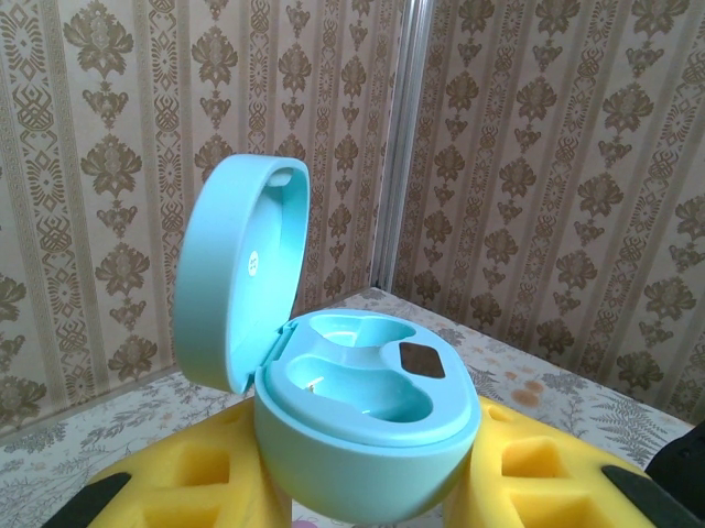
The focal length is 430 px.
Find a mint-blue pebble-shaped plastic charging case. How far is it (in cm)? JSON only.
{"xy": [392, 435], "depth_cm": 6.0}
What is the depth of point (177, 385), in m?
0.597
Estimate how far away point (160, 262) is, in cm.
59.8
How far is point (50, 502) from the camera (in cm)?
42.0
